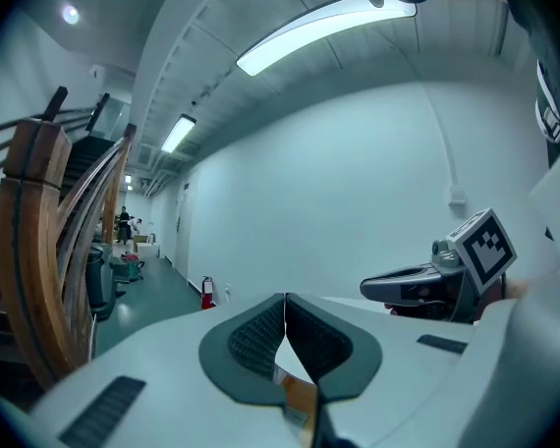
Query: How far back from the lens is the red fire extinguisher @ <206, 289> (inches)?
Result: about 62.2 inches
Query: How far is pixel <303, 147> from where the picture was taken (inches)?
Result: about 44.0 inches
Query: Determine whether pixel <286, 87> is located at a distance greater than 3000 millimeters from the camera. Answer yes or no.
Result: no
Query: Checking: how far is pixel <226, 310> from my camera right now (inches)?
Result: about 3.1 inches
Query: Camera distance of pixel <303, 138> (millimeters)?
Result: about 1125 millimeters
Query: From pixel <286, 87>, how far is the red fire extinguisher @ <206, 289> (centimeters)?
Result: about 247.9 centimeters
